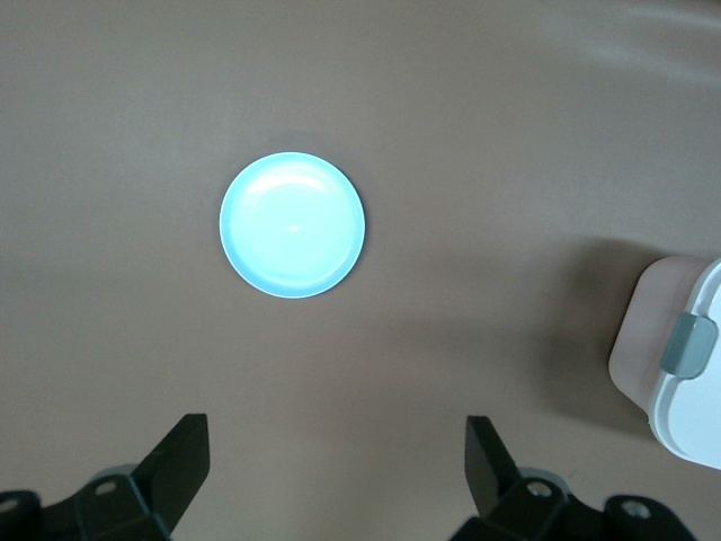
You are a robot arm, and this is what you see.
1. Need depth of the light blue plate @ (293, 225) from the camera. [cm]
56.9
2. distance camera the handle @ (681, 361)
[cm]
43.9
3. quick q: the spot at (526, 396) farther from cam than the spot at (697, 355)?
Yes.
4. What is the distance between the light blue plate @ (293, 225) and the spot at (697, 355), measured point to point? [cm]
47.2
